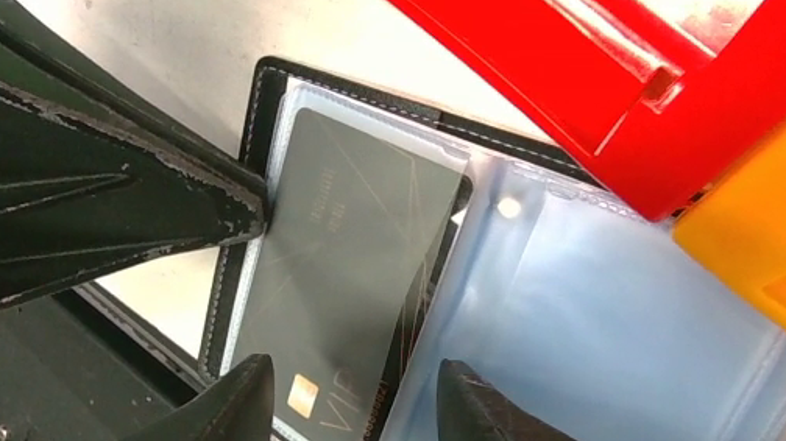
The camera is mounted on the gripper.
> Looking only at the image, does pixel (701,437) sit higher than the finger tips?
No.
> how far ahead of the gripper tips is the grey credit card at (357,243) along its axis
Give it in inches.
About 1.3 inches.
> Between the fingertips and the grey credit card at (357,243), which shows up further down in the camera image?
The fingertips.
